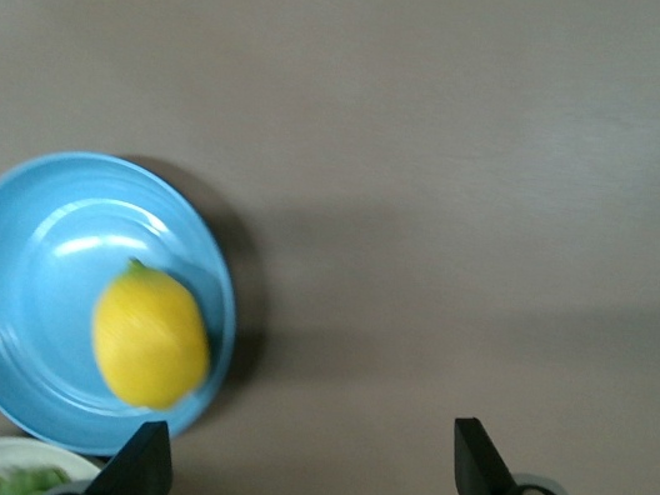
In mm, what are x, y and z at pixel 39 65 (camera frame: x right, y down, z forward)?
(-194, -122, 328)

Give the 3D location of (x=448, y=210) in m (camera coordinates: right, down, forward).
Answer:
(0.073, -0.023, 0.295)

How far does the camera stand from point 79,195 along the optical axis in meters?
0.32

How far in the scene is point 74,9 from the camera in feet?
1.05

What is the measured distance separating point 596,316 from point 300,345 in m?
0.19

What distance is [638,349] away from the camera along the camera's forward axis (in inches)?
11.28

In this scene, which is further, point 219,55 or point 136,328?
point 219,55

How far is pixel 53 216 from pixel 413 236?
0.24 m

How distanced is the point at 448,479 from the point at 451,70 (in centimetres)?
26.1

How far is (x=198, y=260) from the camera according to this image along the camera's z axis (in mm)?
310

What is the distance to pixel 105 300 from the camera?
0.29m

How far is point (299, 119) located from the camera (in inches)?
11.94

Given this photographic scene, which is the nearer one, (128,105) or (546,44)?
(546,44)

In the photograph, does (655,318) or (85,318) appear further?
(85,318)

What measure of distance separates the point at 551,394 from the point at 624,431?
5.0 cm

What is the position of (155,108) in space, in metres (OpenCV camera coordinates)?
(-0.113, -0.091, 0.318)

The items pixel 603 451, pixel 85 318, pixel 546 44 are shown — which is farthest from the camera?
pixel 85 318

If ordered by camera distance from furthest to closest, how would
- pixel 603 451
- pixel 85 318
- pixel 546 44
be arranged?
pixel 85 318, pixel 603 451, pixel 546 44

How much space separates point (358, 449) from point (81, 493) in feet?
0.78

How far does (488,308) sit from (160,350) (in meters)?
0.20

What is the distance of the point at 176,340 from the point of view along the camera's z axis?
285 mm

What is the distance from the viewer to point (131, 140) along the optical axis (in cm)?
32.3

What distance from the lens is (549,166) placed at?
0.28 metres
